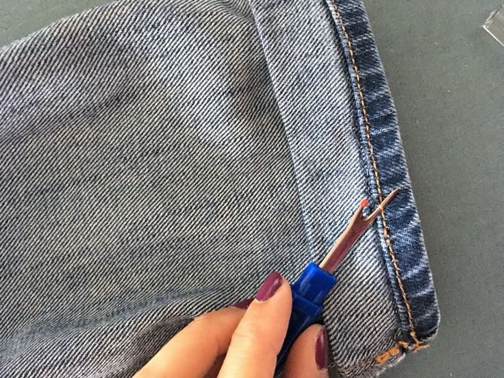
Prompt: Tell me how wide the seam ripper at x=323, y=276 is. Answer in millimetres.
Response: 11

